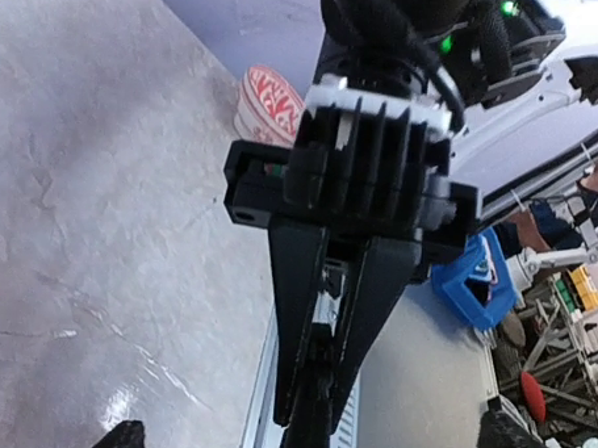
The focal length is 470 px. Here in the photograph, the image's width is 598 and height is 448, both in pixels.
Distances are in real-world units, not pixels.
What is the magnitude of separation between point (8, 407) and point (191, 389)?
13.1 centimetres

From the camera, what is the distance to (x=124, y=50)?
0.433m

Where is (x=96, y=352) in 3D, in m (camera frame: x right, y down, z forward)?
(-0.123, 0.078, 0.257)

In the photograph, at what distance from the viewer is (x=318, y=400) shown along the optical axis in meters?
0.153

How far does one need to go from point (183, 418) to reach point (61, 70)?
0.295 meters

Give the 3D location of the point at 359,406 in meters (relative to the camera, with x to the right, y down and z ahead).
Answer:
(0.060, 0.183, 0.438)

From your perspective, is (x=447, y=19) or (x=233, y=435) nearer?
(x=447, y=19)

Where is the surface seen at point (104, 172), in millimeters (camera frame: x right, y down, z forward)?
(-150, -39, 336)

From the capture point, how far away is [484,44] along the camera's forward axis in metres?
0.213

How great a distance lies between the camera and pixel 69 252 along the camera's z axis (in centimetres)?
27.7

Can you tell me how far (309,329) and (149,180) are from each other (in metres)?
0.258

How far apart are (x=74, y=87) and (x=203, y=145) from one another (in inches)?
5.94

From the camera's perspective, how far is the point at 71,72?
0.356 metres

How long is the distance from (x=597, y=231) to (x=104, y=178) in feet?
2.774

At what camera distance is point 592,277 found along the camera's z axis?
3.385m

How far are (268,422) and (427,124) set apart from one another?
0.908ft

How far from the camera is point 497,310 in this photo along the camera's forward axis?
801 millimetres

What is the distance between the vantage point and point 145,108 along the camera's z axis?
1.368ft

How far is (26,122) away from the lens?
0.965 ft

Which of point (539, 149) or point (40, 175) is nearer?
point (40, 175)

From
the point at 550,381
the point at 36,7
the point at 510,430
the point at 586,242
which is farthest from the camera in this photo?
the point at 550,381

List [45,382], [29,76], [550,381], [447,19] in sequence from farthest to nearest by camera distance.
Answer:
[550,381], [29,76], [45,382], [447,19]

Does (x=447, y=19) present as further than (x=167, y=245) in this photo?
No
